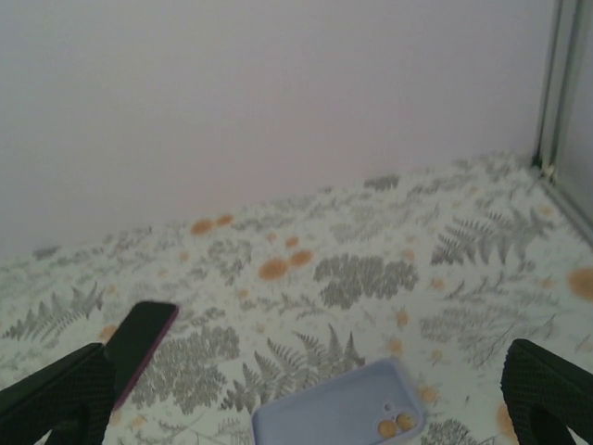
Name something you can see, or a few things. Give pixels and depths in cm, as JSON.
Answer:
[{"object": "lavender case", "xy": [340, 408], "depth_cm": 37.0}, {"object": "magenta-edged phone", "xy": [141, 338], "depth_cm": 49.2}]

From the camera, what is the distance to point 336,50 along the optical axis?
0.507 m

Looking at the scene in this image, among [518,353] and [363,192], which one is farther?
[363,192]

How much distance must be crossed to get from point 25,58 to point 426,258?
22.30 inches

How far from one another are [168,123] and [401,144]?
1.126 ft

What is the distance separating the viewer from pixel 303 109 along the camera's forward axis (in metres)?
0.560

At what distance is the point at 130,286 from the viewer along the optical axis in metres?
0.588

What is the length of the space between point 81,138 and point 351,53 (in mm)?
405

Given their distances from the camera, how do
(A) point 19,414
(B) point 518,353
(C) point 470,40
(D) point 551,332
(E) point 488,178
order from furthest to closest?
(E) point 488,178
(C) point 470,40
(D) point 551,332
(B) point 518,353
(A) point 19,414

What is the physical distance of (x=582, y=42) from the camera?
469 mm

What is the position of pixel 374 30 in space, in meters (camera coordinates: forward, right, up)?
(0.491, 0.097, 0.238)

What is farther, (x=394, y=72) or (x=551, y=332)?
(x=394, y=72)

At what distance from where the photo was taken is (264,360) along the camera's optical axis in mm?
433

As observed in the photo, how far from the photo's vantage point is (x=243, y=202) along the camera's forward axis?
666 millimetres

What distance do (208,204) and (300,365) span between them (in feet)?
1.130

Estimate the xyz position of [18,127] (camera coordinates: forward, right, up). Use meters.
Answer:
(0.573, -0.398, 0.136)

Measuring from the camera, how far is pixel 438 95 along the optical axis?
546mm

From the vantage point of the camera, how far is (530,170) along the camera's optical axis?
0.567 meters
